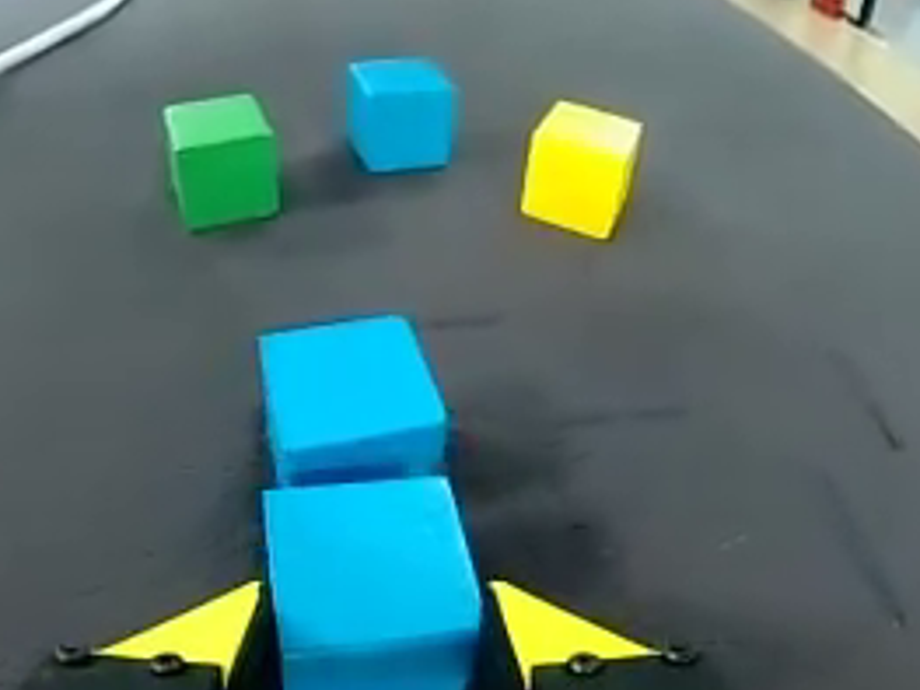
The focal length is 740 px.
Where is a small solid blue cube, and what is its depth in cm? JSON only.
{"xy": [400, 96], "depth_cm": 23.6}
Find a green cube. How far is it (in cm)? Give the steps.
Location: (222, 141)
Opposite edges: (169, 170), (273, 153)
Apparent size = sqrt((273 - 169)**2 + (170 - 153)**2) = 105 px
True size ~ 3.1 cm
Distance = focal length * true size / apparent size = 740 * 3.1 / 105 = 21.8 cm
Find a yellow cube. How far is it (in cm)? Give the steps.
Location: (578, 148)
Opposite edges: (529, 151), (631, 185)
Apparent size = sqrt((631 - 529)**2 + (185 - 151)**2) = 108 px
True size ~ 3.4 cm
Distance = focal length * true size / apparent size = 740 * 3.4 / 108 = 23.3 cm
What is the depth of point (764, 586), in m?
0.136
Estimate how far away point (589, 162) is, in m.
0.218
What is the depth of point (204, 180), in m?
0.212
